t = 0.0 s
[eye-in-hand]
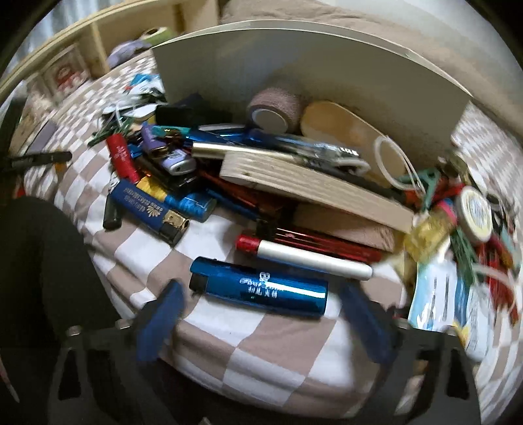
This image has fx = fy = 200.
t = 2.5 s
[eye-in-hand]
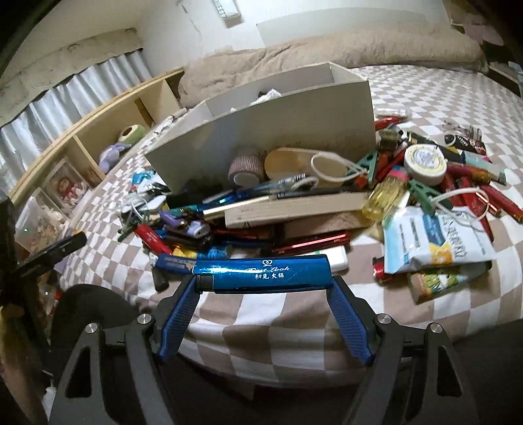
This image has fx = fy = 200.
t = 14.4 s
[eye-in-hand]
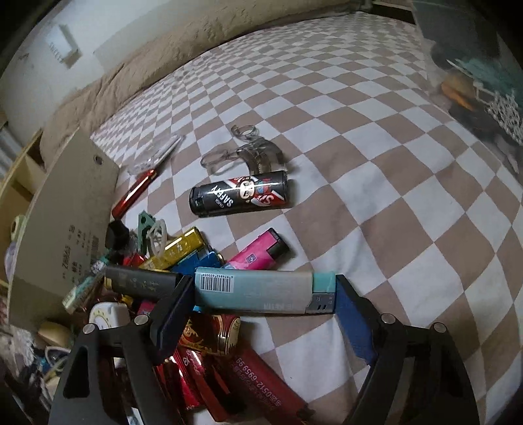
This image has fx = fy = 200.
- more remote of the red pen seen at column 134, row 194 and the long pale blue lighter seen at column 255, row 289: the red pen
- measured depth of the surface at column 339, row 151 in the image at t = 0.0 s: 116 millimeters
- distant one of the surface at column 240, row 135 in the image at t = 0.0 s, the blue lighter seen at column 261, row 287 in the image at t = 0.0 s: the surface at column 240, row 135 in the image at t = 0.0 s
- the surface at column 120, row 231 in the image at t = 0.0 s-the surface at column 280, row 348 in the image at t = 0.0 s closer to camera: the surface at column 280, row 348 in the image at t = 0.0 s
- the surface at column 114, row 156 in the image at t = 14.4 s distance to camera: 334 millimeters
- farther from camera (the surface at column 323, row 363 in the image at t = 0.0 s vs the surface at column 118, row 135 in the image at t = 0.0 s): the surface at column 118, row 135 in the image at t = 0.0 s
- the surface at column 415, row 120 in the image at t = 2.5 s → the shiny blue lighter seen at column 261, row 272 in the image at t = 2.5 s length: 399 millimeters
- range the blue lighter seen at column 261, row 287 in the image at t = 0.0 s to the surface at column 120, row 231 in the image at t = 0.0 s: 125 millimeters
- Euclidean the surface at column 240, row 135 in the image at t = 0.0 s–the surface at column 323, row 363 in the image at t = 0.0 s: 170 millimeters
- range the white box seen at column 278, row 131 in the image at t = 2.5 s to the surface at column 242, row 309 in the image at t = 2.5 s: 182 millimeters
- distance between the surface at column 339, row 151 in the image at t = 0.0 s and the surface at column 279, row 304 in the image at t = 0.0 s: 99 millimeters
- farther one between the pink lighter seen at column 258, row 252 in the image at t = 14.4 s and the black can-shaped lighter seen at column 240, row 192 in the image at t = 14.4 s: the black can-shaped lighter
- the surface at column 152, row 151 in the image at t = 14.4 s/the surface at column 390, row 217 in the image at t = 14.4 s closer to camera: the surface at column 390, row 217 in the image at t = 14.4 s
